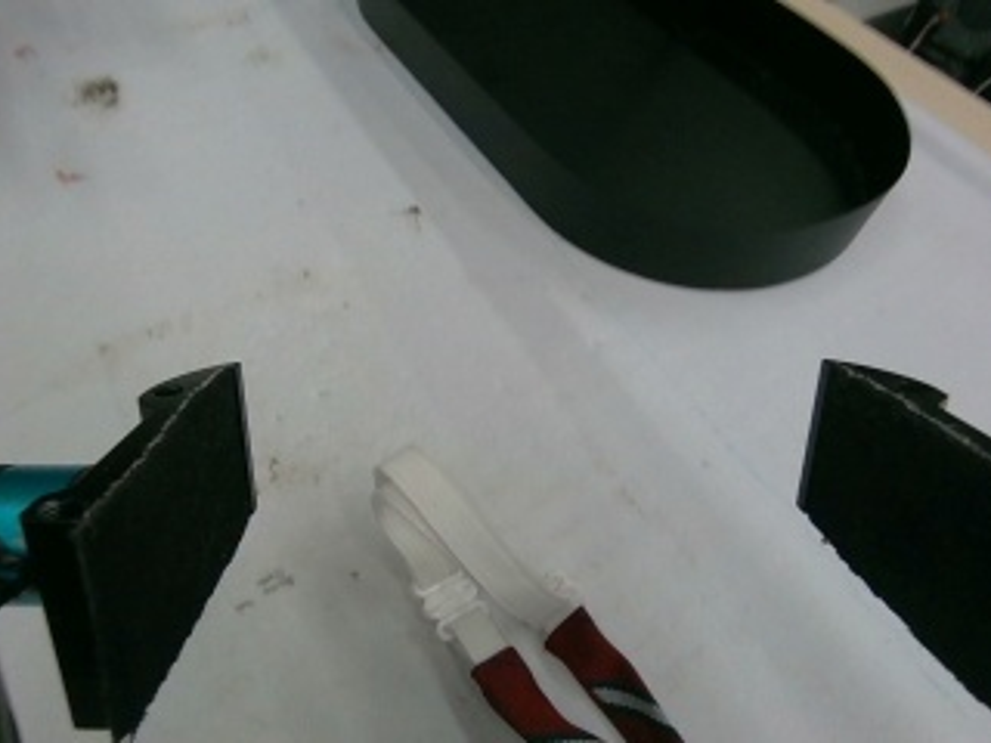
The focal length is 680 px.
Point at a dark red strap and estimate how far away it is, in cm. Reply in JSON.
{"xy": [503, 595], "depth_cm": 15.7}
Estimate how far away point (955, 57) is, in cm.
124.0
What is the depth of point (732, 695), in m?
0.168
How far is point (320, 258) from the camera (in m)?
0.245
